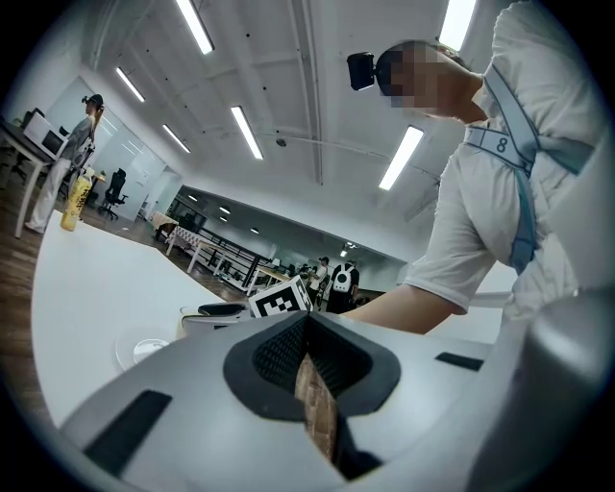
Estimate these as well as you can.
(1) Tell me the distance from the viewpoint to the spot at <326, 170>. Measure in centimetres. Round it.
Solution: 310 centimetres
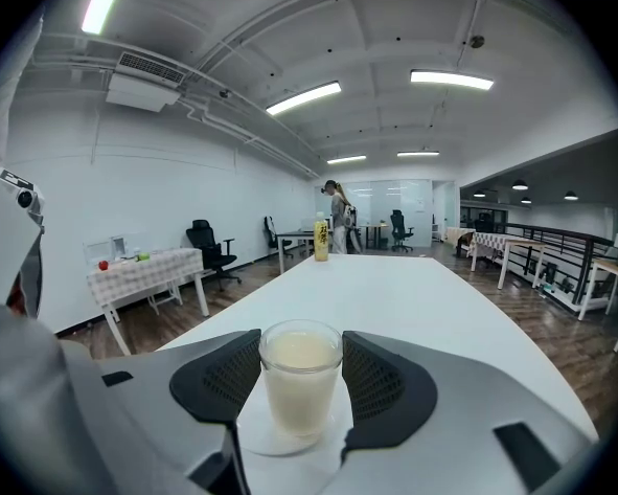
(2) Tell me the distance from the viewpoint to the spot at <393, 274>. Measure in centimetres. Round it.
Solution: 47 centimetres
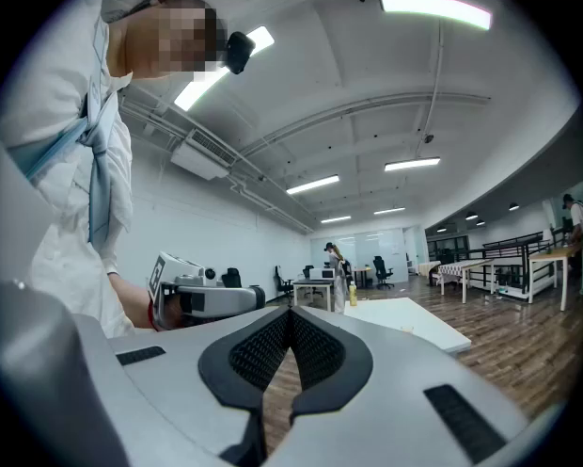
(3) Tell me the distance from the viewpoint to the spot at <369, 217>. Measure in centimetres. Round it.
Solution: 573 centimetres
